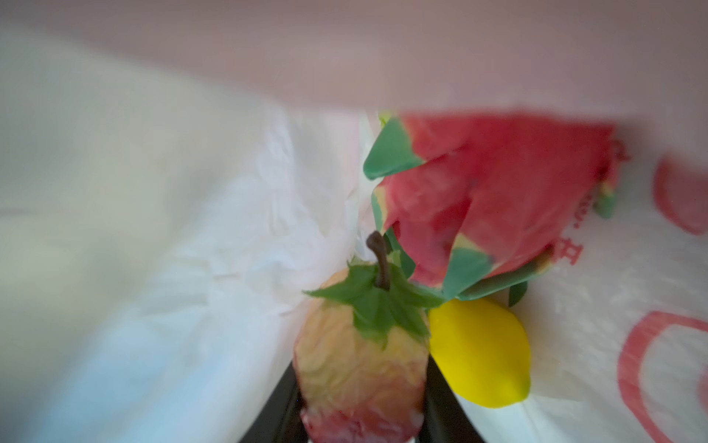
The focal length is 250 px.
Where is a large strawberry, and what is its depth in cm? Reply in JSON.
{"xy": [360, 362], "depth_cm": 6.5}
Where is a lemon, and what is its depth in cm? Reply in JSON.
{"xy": [480, 351], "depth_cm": 13.6}
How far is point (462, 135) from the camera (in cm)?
9.9
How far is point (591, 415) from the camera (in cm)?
13.3
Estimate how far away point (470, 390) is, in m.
0.14
